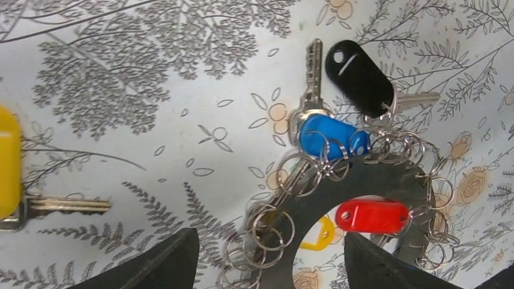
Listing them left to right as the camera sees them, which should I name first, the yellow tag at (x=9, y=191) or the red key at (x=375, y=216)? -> the yellow tag
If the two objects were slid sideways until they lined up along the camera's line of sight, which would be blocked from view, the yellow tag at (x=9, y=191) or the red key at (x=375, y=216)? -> the red key
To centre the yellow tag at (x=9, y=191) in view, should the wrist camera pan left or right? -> left
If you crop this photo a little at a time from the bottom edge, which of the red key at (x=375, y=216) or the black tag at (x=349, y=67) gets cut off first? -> the red key
